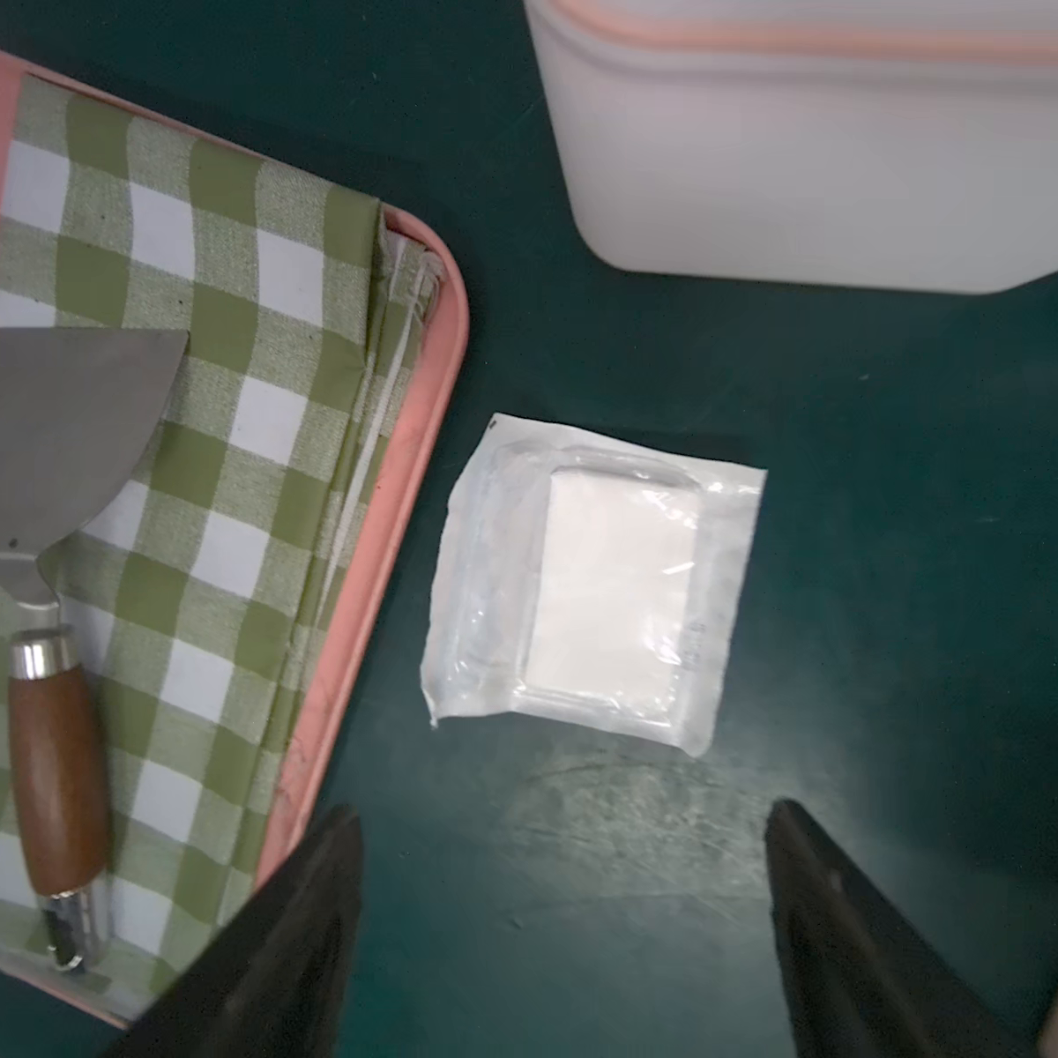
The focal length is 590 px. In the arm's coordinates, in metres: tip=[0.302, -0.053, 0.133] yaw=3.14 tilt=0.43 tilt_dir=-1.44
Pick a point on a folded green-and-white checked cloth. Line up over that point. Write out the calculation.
Folded green-and-white checked cloth: pixel (201, 512)
Where the gripper would land: (582, 653)
Offset right in the picture: about -0.138 m
Offset up in the picture: about 0.048 m
Picture right, in the arm's axes = (cos(yaw), sin(yaw)) = (cos(3.14), sin(3.14)) = (-1.000, 0.002)
Picture up, in the arm's axes = (-sin(yaw), cos(yaw)) = (-0.002, -1.000)
Move = offset right * picture right + offset up * picture up = -0.138 * (-1.000, 0.002) + 0.048 * (-0.002, -1.000) = (0.138, -0.048) m
Target = tip + move = (0.302, -0.053) + (0.138, -0.048) = (0.440, -0.101) m
Distance to move = sqrt(0.138^2 + (-0.048)^2) = 0.146 m
Lined up before moving (within 0.02 m)? 0.146 >= 0.02, so no
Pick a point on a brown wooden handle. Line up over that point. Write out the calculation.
Brown wooden handle: pixel (58, 763)
Where the gripper would land: (582, 653)
Offset right in the picture: about -0.183 m
Offset up in the picture: about -0.034 m
Picture right, in the arm's axes = (cos(yaw), sin(yaw)) = (cos(3.14), sin(3.14)) = (-1.000, 0.002)
Picture up, in the arm's axes = (-sin(yaw), cos(yaw)) = (-0.002, -1.000)
Move = offset right * picture right + offset up * picture up = -0.183 * (-1.000, 0.002) + (-0.034) * (-0.002, -1.000) = (0.183, 0.034) m
Target = tip + move = (0.302, -0.053) + (0.183, 0.034) = (0.485, -0.019) m
Distance to move = sqrt(0.183^2 + 0.034^2) = 0.186 m
Lined up before moving (within 0.02 m)? 0.186 >= 0.02, so no
